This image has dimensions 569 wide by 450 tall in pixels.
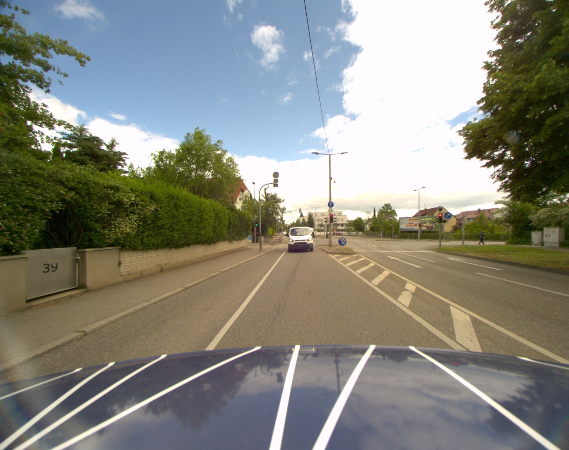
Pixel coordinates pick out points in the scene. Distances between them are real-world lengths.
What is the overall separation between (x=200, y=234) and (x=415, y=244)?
21.1m

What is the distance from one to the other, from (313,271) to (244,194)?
32934mm

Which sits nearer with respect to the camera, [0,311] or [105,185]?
[0,311]

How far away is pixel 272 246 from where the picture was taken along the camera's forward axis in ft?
88.0

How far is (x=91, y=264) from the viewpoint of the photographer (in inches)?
236

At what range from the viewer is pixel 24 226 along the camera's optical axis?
4.44 m

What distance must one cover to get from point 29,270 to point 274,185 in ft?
48.5

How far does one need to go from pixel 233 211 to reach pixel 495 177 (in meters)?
16.1

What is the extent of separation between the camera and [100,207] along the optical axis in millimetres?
6026

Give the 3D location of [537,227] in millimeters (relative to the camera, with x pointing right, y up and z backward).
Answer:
(20635, -213, -16846)

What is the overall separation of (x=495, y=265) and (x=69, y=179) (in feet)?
49.3

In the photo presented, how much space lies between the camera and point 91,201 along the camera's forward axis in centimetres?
576

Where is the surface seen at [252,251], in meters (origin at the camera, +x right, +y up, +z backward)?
(-2.65, -2.26, -19.18)

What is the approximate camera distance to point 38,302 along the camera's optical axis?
4.98 metres

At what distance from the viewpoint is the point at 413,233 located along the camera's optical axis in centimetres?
4254

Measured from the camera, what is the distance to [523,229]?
17931 millimetres

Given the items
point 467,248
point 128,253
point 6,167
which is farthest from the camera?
point 467,248

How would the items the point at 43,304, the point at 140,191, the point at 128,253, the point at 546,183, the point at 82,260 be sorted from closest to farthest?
the point at 43,304 → the point at 82,260 → the point at 128,253 → the point at 140,191 → the point at 546,183

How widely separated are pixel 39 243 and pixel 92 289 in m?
1.56

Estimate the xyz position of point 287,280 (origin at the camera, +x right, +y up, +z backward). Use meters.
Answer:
(0.14, -1.94, -7.70)

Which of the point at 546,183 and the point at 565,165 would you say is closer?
the point at 565,165

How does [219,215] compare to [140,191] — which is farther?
[219,215]

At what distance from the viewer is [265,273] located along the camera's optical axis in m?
9.16
